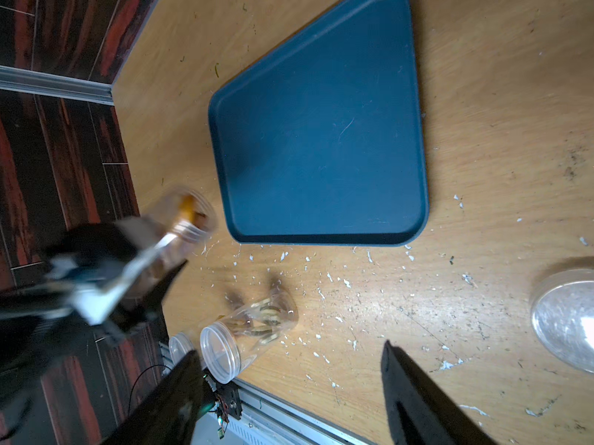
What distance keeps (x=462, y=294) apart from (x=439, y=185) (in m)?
0.093

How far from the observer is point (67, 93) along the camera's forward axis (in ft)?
2.146

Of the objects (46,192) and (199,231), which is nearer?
(199,231)

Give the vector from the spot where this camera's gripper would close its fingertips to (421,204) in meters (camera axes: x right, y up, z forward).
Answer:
(0.116, 0.065, 0.137)

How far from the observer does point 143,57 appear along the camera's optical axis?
0.525 metres

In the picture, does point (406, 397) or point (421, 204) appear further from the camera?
point (421, 204)

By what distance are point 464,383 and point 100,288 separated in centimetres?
32.5

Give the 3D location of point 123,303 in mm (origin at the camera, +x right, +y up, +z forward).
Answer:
(-159, -69, 223)

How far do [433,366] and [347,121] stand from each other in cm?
24.7

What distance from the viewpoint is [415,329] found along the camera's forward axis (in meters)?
0.260

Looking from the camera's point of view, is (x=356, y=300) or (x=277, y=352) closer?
(x=356, y=300)

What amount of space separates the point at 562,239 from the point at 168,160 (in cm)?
59.8

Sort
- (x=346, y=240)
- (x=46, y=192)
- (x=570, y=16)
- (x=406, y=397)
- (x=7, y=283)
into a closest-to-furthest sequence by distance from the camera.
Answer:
(x=406, y=397) < (x=570, y=16) < (x=346, y=240) < (x=7, y=283) < (x=46, y=192)

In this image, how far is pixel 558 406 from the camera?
201 millimetres

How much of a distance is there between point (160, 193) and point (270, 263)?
1.208 ft

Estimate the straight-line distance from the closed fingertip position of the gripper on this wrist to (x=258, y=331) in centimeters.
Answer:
24.3

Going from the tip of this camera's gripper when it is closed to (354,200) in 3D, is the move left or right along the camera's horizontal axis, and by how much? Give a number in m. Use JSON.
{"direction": "right", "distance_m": 0.065}

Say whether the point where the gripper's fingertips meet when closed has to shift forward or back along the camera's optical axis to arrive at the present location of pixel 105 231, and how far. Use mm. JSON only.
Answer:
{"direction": "forward", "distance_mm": 82}

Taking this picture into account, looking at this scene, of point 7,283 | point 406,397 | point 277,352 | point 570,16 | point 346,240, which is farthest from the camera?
point 7,283

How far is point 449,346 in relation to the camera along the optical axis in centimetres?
24.3

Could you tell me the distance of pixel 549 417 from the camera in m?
0.206

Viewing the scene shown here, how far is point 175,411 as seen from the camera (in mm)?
77

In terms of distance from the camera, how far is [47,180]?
61.5 cm

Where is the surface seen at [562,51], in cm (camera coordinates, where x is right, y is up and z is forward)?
(17.2, 10.4, 16.6)

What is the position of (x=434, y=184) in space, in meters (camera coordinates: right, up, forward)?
(0.122, 0.032, 0.225)

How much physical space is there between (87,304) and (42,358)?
0.158 feet

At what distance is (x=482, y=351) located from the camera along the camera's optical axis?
22.6cm
